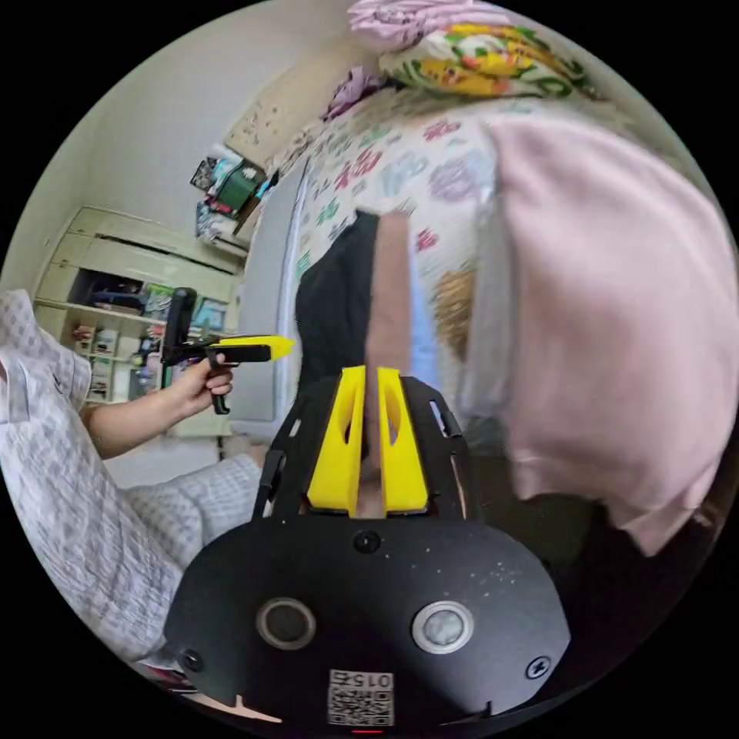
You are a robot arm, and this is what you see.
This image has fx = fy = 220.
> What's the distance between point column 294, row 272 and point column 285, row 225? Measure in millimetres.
Approximately 350 mm
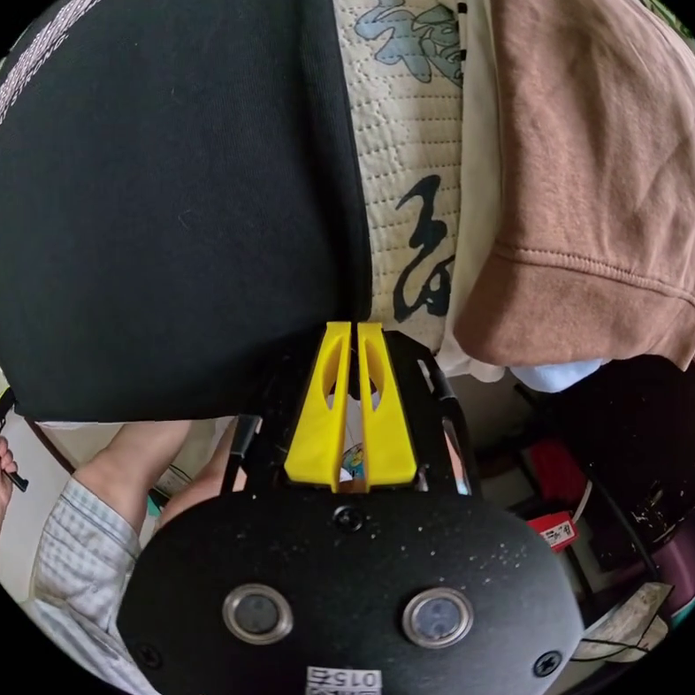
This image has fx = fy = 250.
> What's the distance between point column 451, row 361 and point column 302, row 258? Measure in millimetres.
Approximately 120 mm
